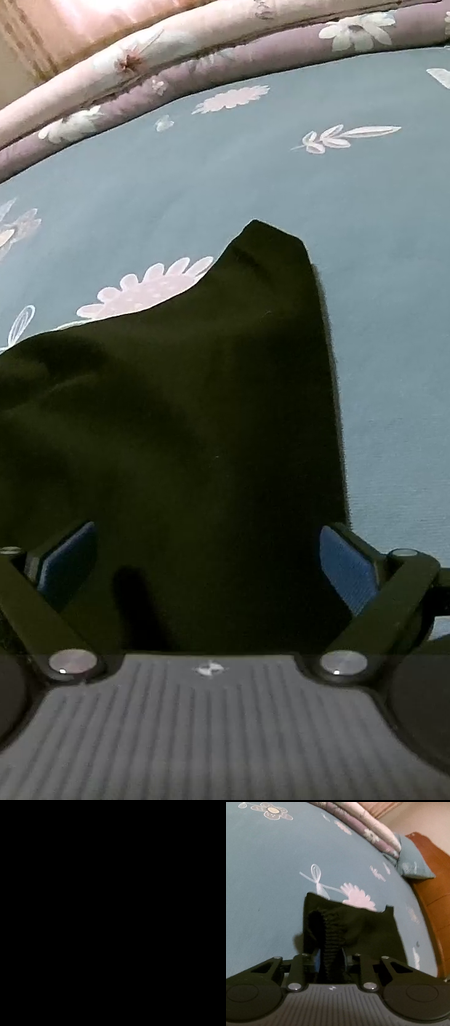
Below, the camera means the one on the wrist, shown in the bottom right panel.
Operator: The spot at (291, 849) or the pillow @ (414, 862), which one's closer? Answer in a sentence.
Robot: Comparing the pillow @ (414, 862) and the spot at (291, 849), the smaller distance from the camera belongs to the spot at (291, 849).
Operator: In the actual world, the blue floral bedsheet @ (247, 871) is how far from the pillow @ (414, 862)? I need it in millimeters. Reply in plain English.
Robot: Straight-line distance, the blue floral bedsheet @ (247, 871) to the pillow @ (414, 862): 1280 millimeters.
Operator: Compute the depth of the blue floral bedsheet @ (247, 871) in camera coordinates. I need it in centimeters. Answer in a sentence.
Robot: From the lens, the blue floral bedsheet @ (247, 871) is about 18 centimeters away.
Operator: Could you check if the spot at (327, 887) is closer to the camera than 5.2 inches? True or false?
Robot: false
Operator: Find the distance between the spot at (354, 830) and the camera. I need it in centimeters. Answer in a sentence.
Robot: From the lens, the spot at (354, 830) is about 85 centimeters away.
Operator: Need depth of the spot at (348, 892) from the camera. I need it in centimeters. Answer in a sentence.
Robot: The depth of the spot at (348, 892) is 34 centimeters.
